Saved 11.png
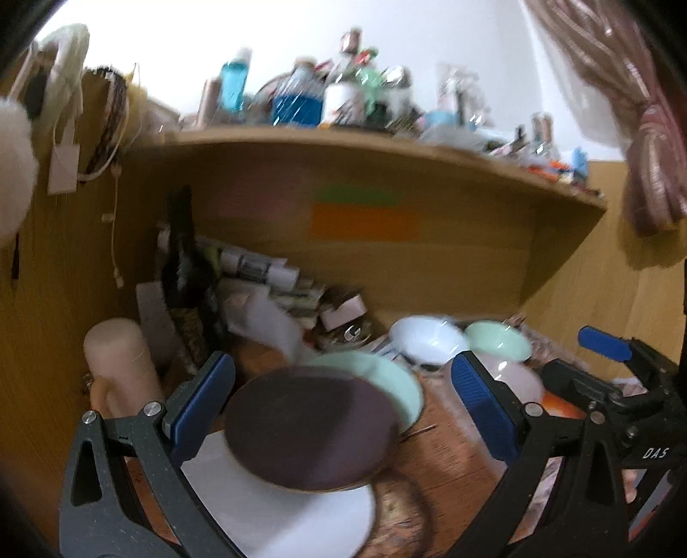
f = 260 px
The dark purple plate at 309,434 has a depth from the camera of 253 millimeters.
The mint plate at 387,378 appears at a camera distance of 391 millimeters.
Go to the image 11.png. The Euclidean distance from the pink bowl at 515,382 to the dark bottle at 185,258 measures 488 millimeters.
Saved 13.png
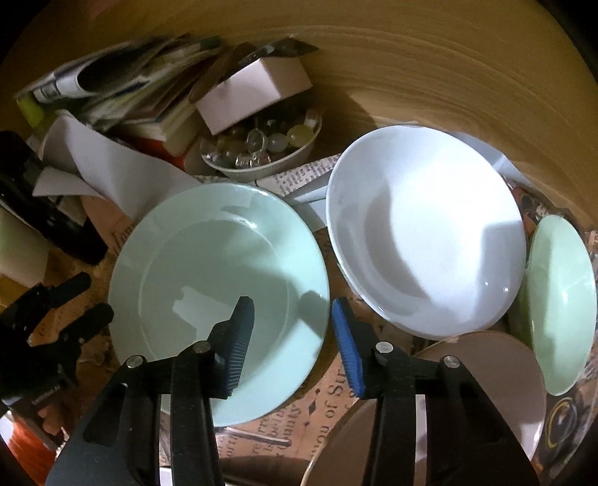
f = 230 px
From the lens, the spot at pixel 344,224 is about 133 millimeters away.
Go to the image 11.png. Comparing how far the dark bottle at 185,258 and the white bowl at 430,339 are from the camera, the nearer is the dark bottle.
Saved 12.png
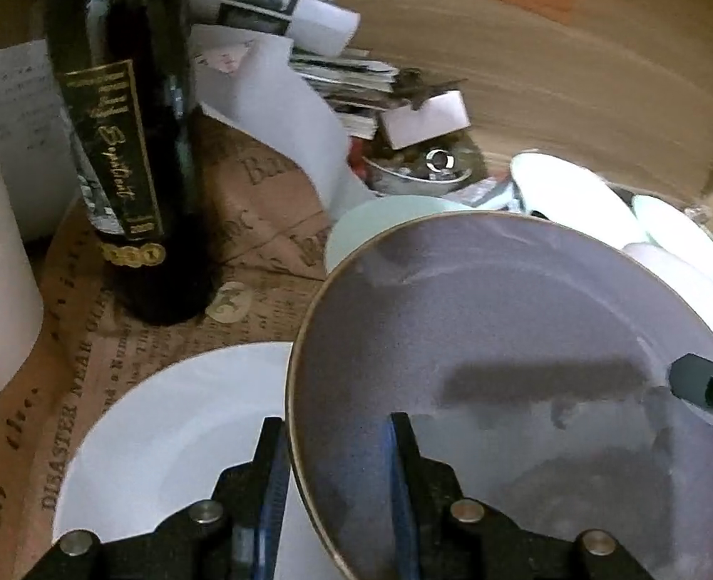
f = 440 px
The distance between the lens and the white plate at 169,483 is 165 millimeters.
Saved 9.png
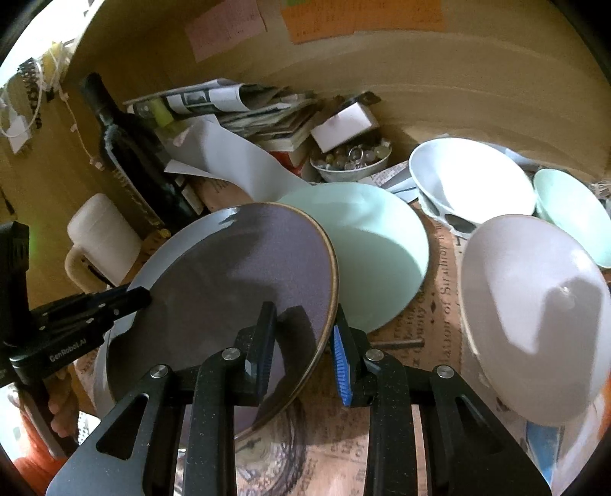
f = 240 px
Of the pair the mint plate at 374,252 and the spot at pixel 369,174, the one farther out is the spot at pixel 369,174.
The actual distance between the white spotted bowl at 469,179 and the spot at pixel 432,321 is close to 188 millimeters.
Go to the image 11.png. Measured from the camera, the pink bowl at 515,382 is 324 millimeters away.
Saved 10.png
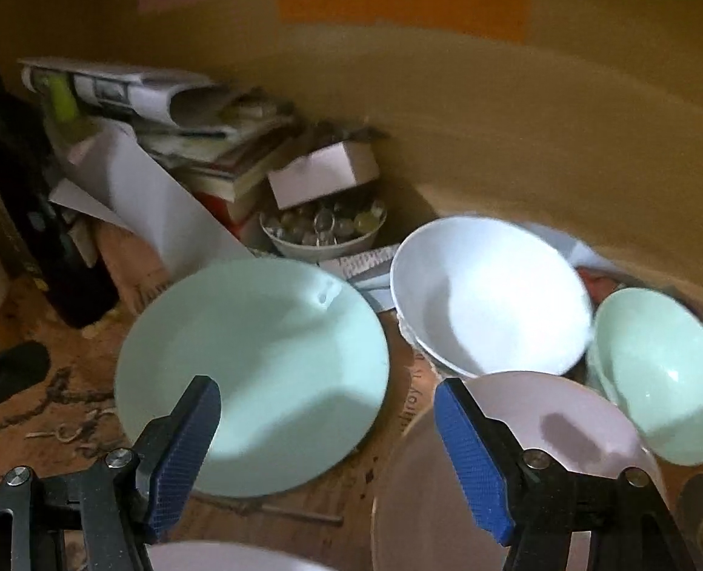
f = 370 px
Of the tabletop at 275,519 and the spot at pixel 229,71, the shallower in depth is the tabletop at 275,519.
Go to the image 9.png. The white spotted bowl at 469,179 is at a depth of 219 millimeters.
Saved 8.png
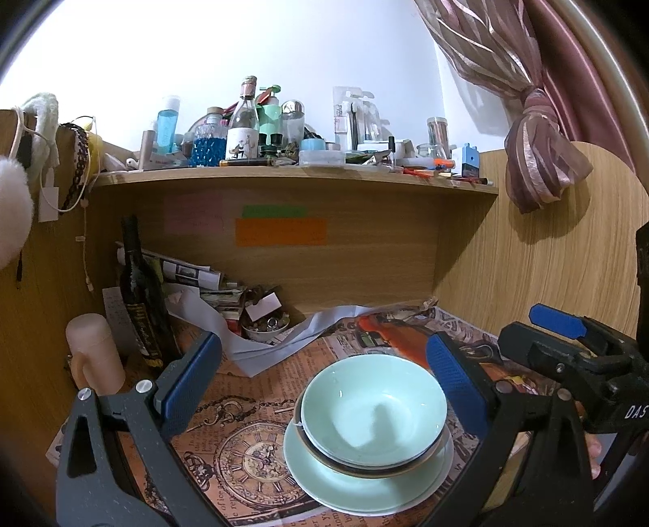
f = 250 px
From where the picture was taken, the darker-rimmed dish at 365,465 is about 150 millimeters away.
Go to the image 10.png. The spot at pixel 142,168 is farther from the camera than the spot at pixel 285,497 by 66 millimeters.
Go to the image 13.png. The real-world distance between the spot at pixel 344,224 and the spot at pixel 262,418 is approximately 136 millimeters.
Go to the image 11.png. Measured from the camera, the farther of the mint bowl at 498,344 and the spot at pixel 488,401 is the mint bowl at 498,344.
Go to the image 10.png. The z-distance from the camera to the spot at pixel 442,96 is 271 millimeters.
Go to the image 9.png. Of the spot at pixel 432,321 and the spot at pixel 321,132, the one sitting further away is the spot at pixel 321,132.
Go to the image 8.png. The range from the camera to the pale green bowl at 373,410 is 250 millimeters.
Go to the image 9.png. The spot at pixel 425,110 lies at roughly 239 millimeters from the camera.
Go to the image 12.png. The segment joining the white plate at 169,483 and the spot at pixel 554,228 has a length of 209 millimeters.
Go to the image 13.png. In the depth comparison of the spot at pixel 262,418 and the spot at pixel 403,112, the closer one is the spot at pixel 262,418.
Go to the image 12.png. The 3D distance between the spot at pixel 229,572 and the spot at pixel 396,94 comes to 347 millimeters.
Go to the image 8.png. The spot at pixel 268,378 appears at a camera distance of 390 millimeters.
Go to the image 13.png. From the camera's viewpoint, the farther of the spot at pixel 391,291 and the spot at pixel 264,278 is the spot at pixel 264,278.
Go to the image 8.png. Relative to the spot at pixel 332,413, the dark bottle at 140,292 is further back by 51 millimeters.
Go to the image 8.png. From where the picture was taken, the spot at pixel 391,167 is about 366 millimeters away.
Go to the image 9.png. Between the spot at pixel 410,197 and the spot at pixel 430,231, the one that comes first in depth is the spot at pixel 430,231.
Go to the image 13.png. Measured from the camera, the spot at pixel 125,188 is 156 millimeters away.
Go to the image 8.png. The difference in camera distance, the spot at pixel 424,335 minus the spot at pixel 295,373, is 134 millimeters.
